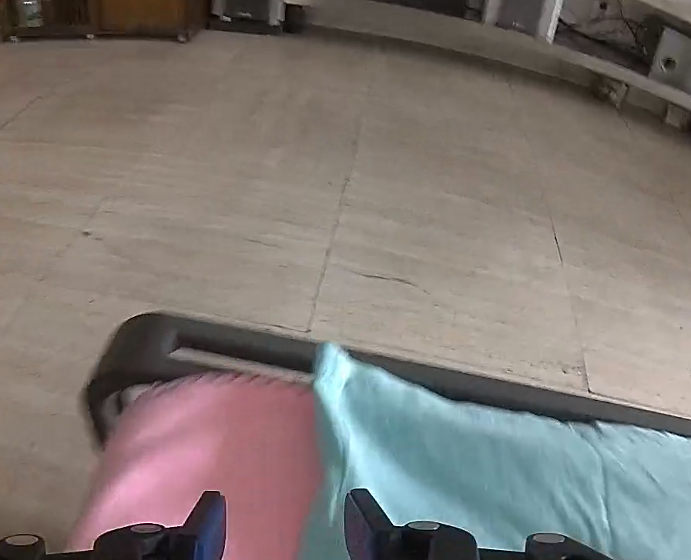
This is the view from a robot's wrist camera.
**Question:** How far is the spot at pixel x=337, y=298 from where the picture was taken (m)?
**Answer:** 0.872 metres

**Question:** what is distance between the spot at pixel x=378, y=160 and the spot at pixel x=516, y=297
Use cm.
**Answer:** 46.1 centimetres

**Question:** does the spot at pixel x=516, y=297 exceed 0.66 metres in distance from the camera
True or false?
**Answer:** true

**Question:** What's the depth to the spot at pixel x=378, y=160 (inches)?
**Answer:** 48.6 inches

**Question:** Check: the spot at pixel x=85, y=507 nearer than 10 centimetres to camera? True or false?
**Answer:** false

